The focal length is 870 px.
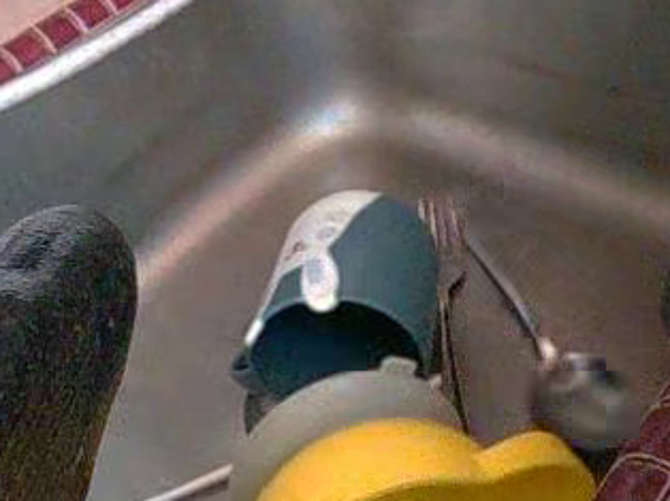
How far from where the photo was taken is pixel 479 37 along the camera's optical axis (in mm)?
460

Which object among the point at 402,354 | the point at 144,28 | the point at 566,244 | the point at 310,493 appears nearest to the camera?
the point at 310,493

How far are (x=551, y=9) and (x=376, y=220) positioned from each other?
14.0cm

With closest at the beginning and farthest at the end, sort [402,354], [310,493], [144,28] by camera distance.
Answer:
[310,493] < [402,354] < [144,28]

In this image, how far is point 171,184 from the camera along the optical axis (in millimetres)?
475

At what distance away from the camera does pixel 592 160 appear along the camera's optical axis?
455 mm

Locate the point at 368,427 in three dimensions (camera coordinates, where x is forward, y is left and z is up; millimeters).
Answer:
(289, -11, -58)

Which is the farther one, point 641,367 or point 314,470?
point 641,367

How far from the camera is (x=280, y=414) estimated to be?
0.318 meters

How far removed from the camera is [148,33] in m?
0.422

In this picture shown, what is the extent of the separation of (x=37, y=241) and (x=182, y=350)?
358 millimetres

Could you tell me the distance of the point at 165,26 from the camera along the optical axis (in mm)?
427

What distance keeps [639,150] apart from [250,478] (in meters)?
0.257

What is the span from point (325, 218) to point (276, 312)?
0.185ft

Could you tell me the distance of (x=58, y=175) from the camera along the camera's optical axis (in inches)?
16.47

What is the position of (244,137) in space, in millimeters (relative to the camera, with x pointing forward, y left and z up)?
(499, 53, 66)

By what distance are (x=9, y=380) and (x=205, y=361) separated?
368mm

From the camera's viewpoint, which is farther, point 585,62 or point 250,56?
point 250,56

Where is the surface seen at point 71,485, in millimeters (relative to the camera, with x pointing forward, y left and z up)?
(85, 25, -22)

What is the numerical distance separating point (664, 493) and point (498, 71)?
314 millimetres

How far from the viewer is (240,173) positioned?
19.71 inches

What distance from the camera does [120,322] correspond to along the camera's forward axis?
0.324 feet

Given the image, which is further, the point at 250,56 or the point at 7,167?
the point at 250,56
